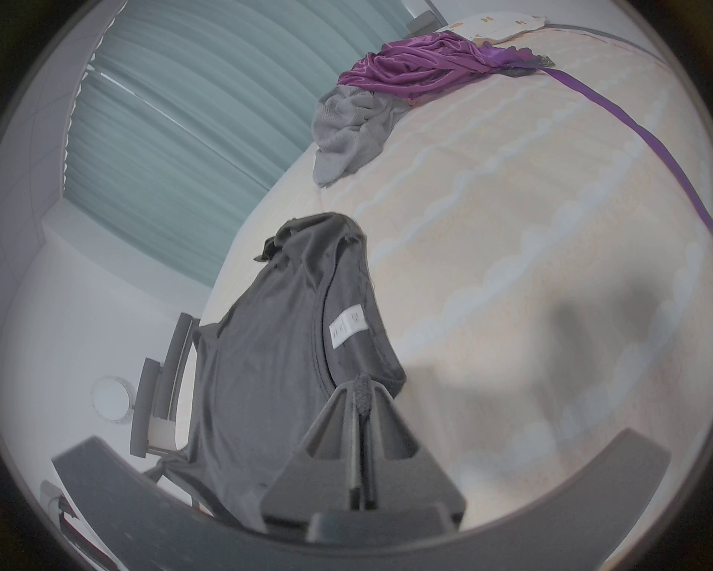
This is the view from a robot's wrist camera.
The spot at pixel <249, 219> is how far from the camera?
about 43.1 inches

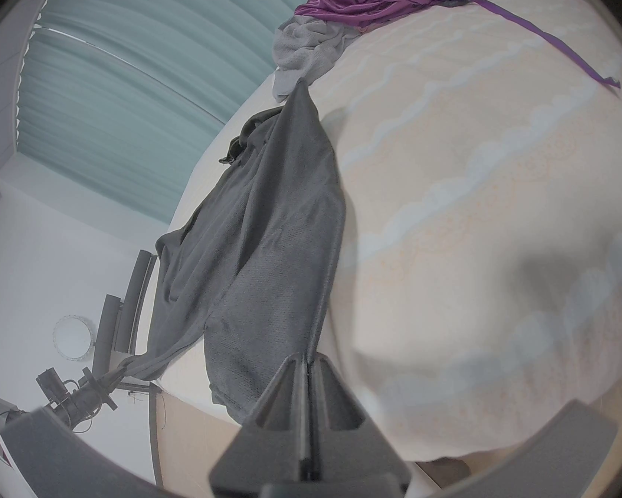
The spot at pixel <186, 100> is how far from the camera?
about 44.1 inches

